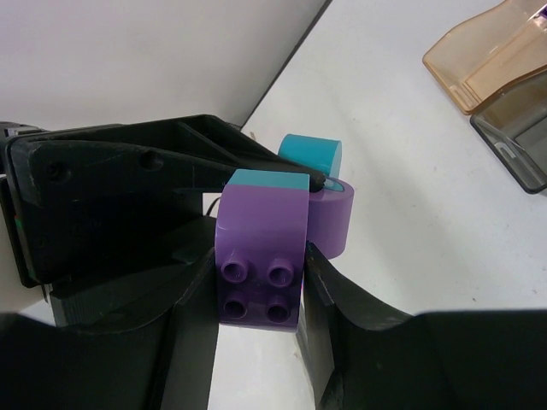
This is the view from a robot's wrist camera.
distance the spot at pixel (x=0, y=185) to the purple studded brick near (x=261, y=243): 10.3 cm.
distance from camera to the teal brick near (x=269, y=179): 13.2 cm.
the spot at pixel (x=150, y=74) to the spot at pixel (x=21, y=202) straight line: 55.4 cm.
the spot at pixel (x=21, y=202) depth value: 12.4 cm.
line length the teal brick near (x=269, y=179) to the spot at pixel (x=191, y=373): 7.3 cm.
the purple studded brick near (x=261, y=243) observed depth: 11.8 cm.
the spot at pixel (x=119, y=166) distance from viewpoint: 13.0 cm.
